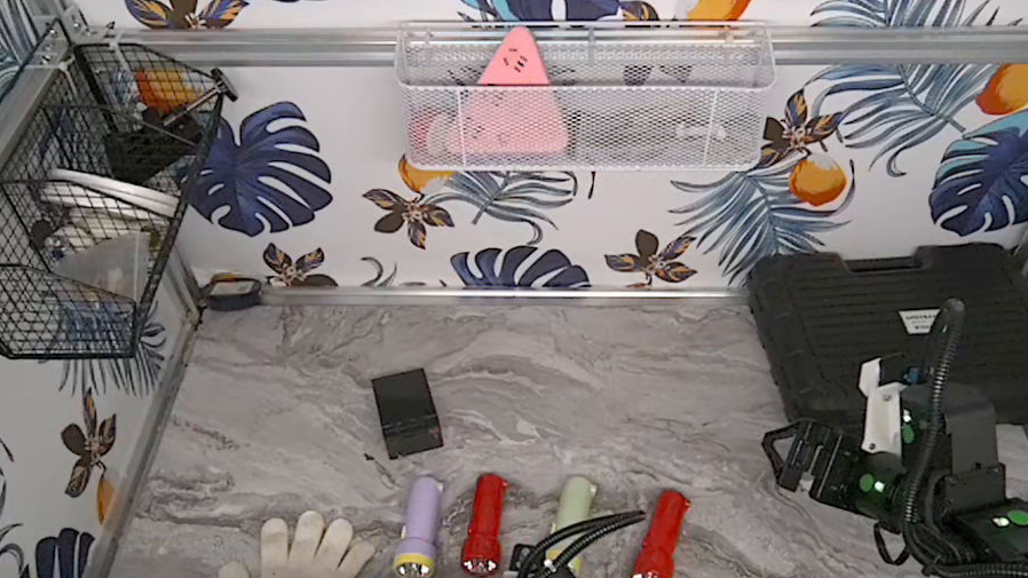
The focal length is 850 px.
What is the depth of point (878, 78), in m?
1.004
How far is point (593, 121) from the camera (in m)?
0.978
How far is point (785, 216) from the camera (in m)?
1.178
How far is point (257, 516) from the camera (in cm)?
101.8
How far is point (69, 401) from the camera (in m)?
0.999
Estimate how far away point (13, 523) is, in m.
0.879
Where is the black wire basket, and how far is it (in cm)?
(55, 236), 85.0 cm
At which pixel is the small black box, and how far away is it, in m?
(405, 402), 1.072 m
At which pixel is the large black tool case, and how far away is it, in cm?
(1007, 345), 111.3 cm
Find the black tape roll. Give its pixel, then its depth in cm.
(229, 290), 124.1 cm
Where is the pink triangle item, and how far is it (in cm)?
(512, 110), 92.1 cm
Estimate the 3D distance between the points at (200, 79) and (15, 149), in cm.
21.9
